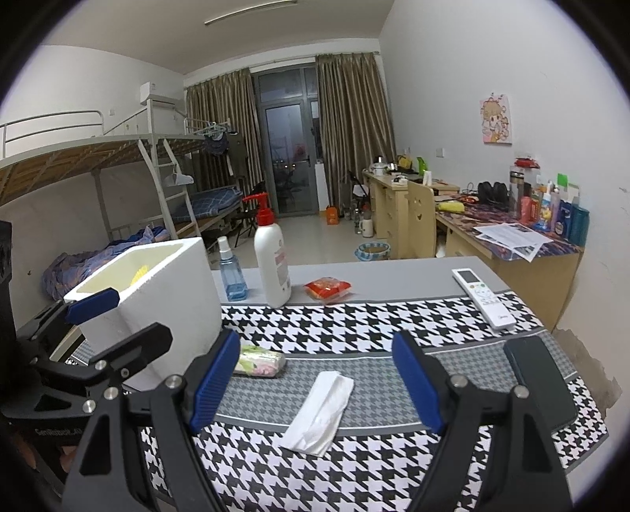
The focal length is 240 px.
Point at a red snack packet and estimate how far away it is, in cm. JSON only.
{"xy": [327, 288], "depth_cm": 42.9}
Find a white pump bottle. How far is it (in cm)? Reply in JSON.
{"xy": [272, 268], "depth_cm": 39.6}
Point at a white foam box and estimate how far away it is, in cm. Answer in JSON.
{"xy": [157, 291], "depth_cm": 22.7}
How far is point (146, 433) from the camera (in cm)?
19.2
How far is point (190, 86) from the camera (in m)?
2.91
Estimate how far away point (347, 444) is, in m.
0.20
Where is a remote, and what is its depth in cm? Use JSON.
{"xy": [483, 297], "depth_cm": 34.4}
